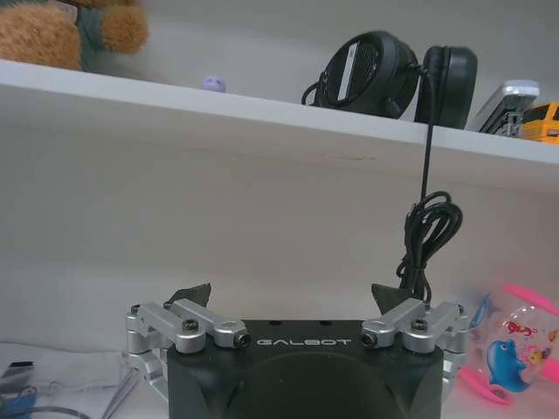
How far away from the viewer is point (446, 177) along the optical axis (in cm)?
50.3

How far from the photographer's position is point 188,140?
0.417 meters

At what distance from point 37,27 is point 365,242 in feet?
1.544

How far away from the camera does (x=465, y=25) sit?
1.798 ft

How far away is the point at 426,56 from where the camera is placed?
0.349 meters

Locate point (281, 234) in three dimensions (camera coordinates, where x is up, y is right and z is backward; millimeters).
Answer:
(-34, 8, -522)

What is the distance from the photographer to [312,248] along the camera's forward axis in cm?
52.9

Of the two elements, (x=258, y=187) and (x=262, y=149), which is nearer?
(x=262, y=149)

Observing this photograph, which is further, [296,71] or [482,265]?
[482,265]

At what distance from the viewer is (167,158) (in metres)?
0.493

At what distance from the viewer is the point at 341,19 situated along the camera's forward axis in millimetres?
521

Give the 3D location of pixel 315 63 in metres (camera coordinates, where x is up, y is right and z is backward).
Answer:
(0.227, 0.060, -0.519)

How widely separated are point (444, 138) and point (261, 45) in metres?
0.326

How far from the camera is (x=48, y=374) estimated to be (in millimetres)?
402

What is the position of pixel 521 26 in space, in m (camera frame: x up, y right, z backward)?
(0.307, 0.406, -0.562)

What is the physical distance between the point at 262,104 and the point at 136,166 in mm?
286

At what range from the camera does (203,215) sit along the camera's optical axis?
1.656ft

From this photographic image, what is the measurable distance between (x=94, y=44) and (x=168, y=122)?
18.5 cm

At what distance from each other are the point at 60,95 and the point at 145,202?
245 mm

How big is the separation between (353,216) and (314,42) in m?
0.274

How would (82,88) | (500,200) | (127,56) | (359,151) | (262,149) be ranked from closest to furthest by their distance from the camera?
(82,88) → (359,151) → (262,149) → (127,56) → (500,200)

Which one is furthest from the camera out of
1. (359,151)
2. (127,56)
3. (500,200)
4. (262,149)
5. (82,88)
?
(500,200)

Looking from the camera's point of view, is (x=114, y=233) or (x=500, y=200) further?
(x=500, y=200)
